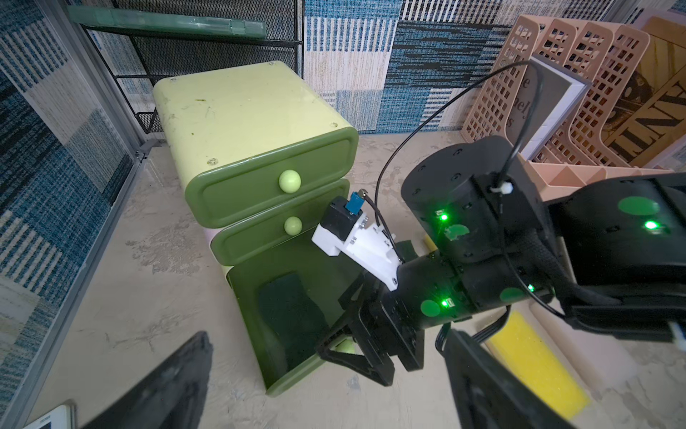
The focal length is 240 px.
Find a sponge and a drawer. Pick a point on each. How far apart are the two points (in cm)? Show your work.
Sponge: at (518, 347), depth ≈ 33.7 cm
Drawer: at (258, 233), depth ≈ 31.5 cm
Offset in the image plane ≈ 39.0 cm
Depth offset = 33.7 - 31.5 = 2.2 cm
Straight-line distance = sqrt(offset in the image plane^2 + depth offset^2) = sqrt(39.0^2 + 2.2^2) = 39.1 cm
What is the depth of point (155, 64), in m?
0.522
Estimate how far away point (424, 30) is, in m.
0.551
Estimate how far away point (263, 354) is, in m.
0.315
